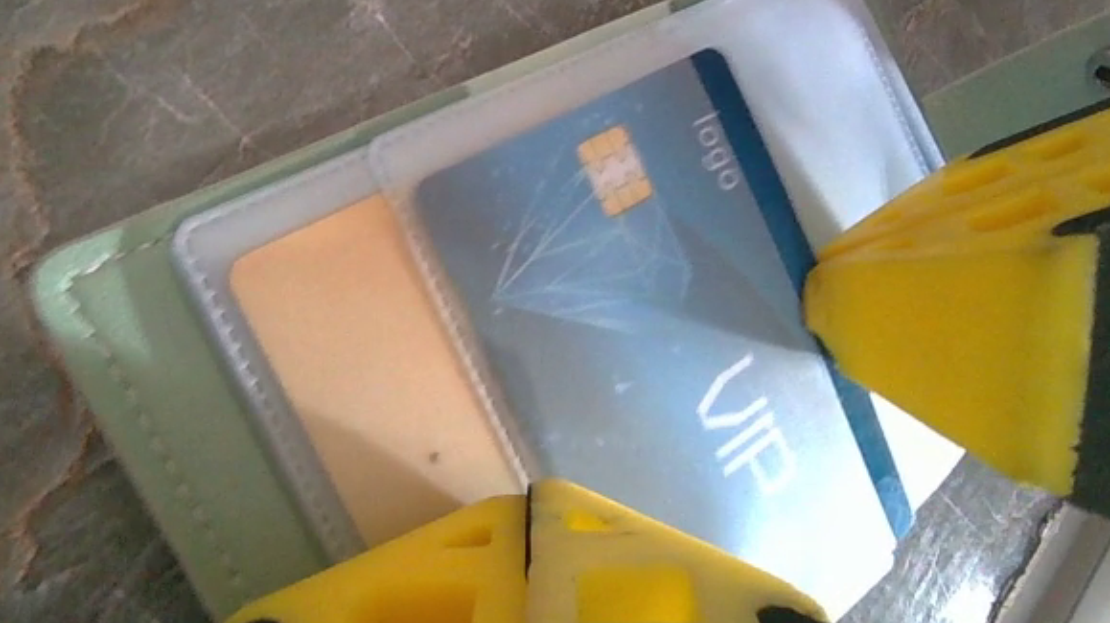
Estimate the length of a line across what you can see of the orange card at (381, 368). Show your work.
Real size ≈ 1.9 cm
Opposite edges: (295, 409), (447, 339)
Apparent size = √((447 − 295)² + (409 − 339)²) = 167 px
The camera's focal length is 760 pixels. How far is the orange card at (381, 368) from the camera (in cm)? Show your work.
Distance from the camera = focal length × real size ÷ apparent size = 760 × 1.9 ÷ 167 = 8.6 cm
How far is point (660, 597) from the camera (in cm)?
7.1
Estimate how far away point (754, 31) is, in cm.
13.1
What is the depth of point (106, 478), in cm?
8.4
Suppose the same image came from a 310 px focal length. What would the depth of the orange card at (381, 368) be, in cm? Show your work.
Distance from the camera = focal length × real size ÷ apparent size = 310 × 1.9 ÷ 167 = 3.5 cm
